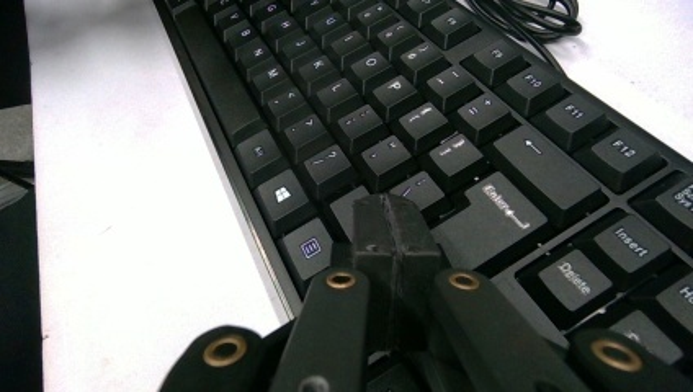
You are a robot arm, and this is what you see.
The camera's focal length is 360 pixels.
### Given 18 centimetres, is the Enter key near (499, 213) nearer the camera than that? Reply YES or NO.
YES

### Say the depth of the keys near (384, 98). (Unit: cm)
13.9 centimetres

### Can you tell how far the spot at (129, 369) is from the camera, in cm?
12.5 centimetres

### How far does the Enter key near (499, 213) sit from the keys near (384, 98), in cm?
6.2 centimetres

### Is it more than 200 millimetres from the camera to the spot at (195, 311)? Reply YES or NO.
NO

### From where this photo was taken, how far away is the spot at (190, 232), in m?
0.149 metres

